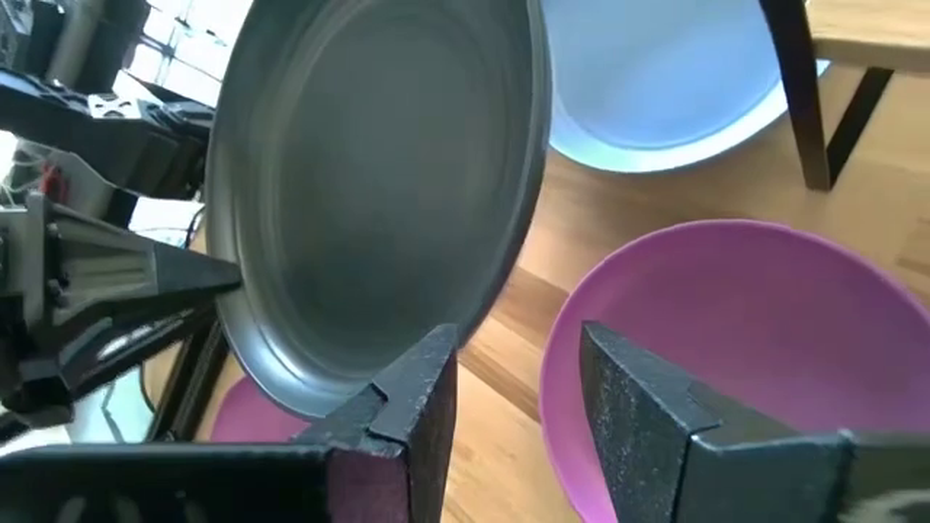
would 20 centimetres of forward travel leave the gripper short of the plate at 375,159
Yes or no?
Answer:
No
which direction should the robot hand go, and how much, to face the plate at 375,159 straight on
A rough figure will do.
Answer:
That's 5 centimetres left and 3 centimetres up.
